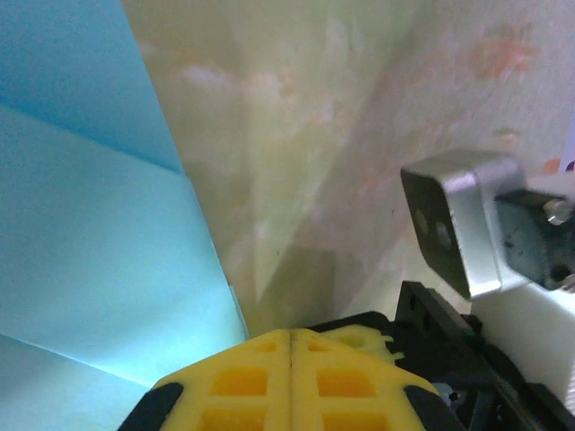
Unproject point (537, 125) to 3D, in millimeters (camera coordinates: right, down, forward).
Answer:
(269, -97, 375)

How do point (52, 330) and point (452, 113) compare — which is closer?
point (52, 330)

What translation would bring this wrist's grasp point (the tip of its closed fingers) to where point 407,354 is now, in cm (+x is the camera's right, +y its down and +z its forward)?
(3.9, 1.7, 2.2)

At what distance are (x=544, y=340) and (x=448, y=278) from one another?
0.103ft

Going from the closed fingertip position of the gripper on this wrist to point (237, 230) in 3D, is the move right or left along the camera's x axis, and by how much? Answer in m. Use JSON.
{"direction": "left", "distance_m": 0.018}

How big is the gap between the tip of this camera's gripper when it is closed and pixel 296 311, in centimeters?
5.7

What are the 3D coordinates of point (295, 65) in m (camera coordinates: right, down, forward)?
(0.003, -0.052, 0.121)

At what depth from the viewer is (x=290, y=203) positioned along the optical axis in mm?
134

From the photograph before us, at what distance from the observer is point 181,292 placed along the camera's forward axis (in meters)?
0.109

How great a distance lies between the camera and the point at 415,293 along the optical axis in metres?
0.156

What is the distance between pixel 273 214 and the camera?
129 millimetres

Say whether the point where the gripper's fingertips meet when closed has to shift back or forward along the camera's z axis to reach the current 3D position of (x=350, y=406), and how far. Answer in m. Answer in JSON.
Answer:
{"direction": "back", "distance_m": 0.037}

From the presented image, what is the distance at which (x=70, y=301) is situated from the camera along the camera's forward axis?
0.286 ft

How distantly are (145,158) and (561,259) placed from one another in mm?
110

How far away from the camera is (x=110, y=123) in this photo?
0.279 ft

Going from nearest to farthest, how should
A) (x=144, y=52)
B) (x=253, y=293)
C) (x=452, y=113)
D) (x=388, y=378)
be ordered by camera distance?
(x=388, y=378)
(x=144, y=52)
(x=253, y=293)
(x=452, y=113)

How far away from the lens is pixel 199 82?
99 millimetres

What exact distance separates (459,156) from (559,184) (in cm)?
3.0

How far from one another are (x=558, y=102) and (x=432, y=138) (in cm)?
33.5

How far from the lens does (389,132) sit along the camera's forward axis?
0.172m

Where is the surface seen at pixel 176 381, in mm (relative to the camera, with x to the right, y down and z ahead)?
(-21, 31, 65)

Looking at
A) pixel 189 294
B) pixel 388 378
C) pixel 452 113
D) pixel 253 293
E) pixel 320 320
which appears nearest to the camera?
pixel 388 378

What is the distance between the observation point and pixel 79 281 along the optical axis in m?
0.088

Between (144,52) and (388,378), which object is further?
(144,52)

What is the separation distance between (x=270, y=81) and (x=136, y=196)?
0.057 metres

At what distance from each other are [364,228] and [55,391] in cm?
13.5
